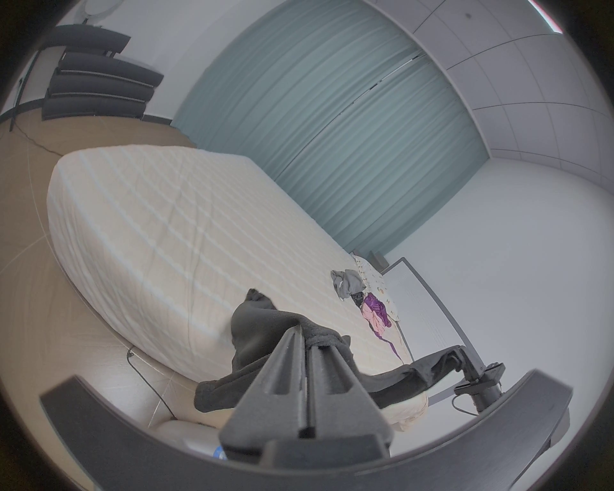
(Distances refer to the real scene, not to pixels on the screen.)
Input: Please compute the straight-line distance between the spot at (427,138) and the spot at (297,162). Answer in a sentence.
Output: A straight line from the spot at (427,138) to the spot at (297,162) would be 61.8 inches long.
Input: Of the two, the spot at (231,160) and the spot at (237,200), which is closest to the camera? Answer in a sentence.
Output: The spot at (231,160) and the spot at (237,200) differ in depth, and the closer of them is the spot at (237,200).
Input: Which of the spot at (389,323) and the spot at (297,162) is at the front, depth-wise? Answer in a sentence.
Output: Comparing the spot at (389,323) with the spot at (297,162), the nearer to the camera is the spot at (389,323).
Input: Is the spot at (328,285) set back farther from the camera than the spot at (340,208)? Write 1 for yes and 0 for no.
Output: 0
